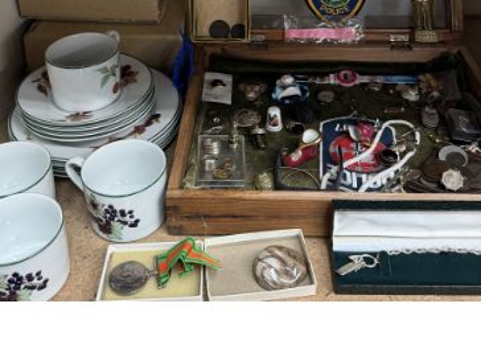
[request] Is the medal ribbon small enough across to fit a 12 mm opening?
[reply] nope
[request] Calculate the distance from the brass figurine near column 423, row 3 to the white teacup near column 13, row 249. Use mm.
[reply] approximately 532 mm
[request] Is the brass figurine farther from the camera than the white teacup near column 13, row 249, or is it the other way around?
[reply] the brass figurine
